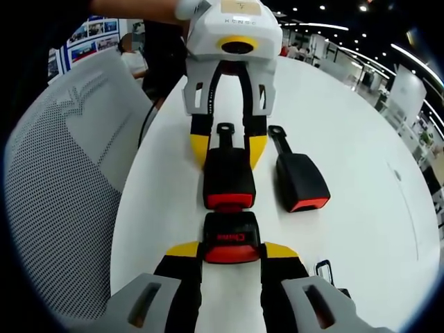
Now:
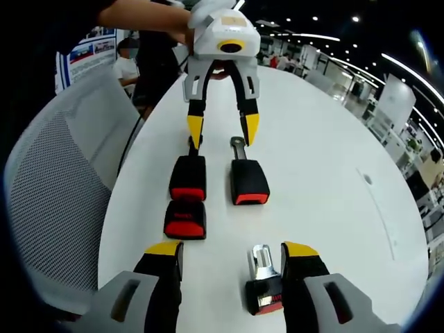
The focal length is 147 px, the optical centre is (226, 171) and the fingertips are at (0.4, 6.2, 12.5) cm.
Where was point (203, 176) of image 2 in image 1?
[250, 176]
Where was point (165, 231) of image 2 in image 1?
[208, 256]
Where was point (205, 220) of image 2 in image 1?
[258, 235]
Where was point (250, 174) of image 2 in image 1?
[305, 173]
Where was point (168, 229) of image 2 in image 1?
[212, 255]
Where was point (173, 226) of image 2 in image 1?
[220, 251]
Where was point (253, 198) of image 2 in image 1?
[312, 203]
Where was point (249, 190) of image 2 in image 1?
[309, 194]
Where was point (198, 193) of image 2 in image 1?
[243, 200]
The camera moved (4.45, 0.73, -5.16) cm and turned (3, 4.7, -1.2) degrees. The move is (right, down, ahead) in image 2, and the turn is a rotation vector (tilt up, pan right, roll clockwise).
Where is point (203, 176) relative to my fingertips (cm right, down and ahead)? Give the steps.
Same point in image 1: (250, 176)
Lens distortion: small
With the camera's turn undone = (250, 176) rotated by (-3, -4.7, 1.2) degrees = (238, 184)
Shift in x = 238 - 203 = 35 px
Pixels from centre = 238 - 226 = 12 px
Depth = (focal length × move right - pixels from centre × move ahead) / shift = (147 × 4.45 - 12 × (-5.16)) / 35 = (654.15 - (-61.92)) / 35 = 716.07 / 35 = 20.5 cm
Right of the camera = (x - centre x) × depth / focal length = (203 - 226) × 20.5 / 147 = -3.2 cm
Down from the camera = (y - centre y) × depth / focal length = (176 - 171) × 20.5 / 147 = 0.7 cm
Offset = (right, down, depth) - fingertips = (-3.2, 0.7, 20.5) - (0.4, 6.2, 12.5) = (-3.6, -5.5, 8.0) cm
If I closed now, would that point be between the fingertips? no
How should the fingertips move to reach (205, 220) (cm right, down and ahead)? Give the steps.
Same point in image 1: (258, 235)
Lens distortion: small
With the camera's turn undone = (258, 235) rotated by (-3, -4.7, 1.2) degrees = (245, 244)
Shift in x = 245 - 205 = 40 px
Pixels from centre = 245 - 226 = 19 px
Depth = (focal length × move right - pixels from centre × move ahead) / shift = (147 × 4.45 - 19 × (-5.16)) / 40 = (654.15 - (-98.04)) / 40 = 752.19 / 40 = 18.8 cm
Right of the camera ≈ -2.8 cm
Down from the camera ≈ 6.4 cm
Offset = (right, down, depth) - fingertips = (-2.8, 6.4, 18.8) - (0.4, 6.2, 12.5) = (-3.2, 0.2, 6.3) cm
If I closed now, would that point be between the fingertips? no
